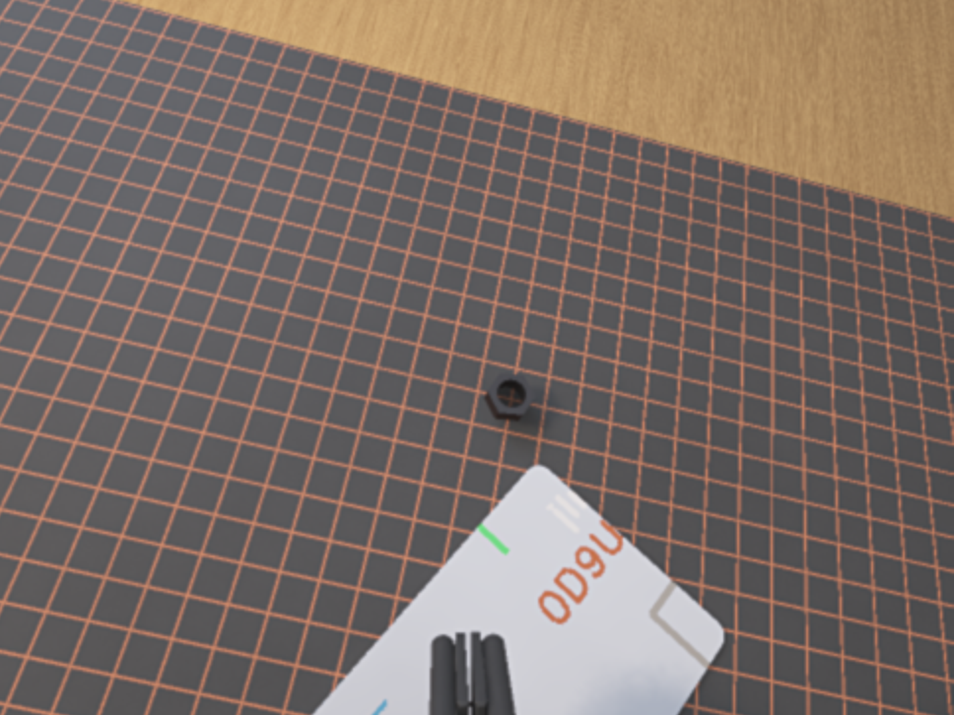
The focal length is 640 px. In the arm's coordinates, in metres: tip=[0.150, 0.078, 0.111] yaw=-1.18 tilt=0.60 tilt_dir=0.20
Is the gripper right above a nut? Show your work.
Nut: at (515, 385)
Going straight down, the gripper lands at: (450, 684)
Gap right in the picture ≈ 0.015 m
Gap up in the picture ≈ 0.063 m
Picture right, in the arm's axes = (cos(yaw), sin(yaw)) = (cos(-1.18), sin(-1.18)) = (0.381, -0.925)
Picture up, in the arm's axes = (-sin(yaw), cos(yaw)) = (0.925, 0.381)
Move = gap right × picture right + gap up × picture up = 0.015 × (0.381, -0.925) + 0.063 × (0.925, 0.381) = (0.064, 0.010) m
New position = tip + move = (0.150, 0.078) + (0.064, 0.010) = (0.214, 0.088) m
Distance to move = √(0.064² + 0.010²) = 0.065 m
Lined up (within 0.02 m)? 0.065 ≥ 0.02, so no
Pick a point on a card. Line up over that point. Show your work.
Card: at (560, 627)
Going straight down, the gripper lands at: (450, 684)
Gap right in the picture ≈ 0.023 m
Gap up in the picture ≈ 0.010 m
Picture right, in the arm's axes = (cos(yaw), sin(yaw)) = (cos(-1.18), sin(-1.18)) = (0.381, -0.925)
Picture up, in the arm's axes = (-sin(yaw), cos(yaw)) = (0.925, 0.381)
Move = gap right × picture right + gap up × picture up = 0.023 × (0.381, -0.925) + 0.010 × (0.925, 0.381) = (0.018, -0.017) m
New position = tip + move = (0.150, 0.078) + (0.018, -0.017) = (0.168, 0.061) m
Distance to move = √(0.018² + (-0.017)²) = 0.025 m
Lined up to begin with (within 0.02 m)? 0.025 ≥ 0.02, so no
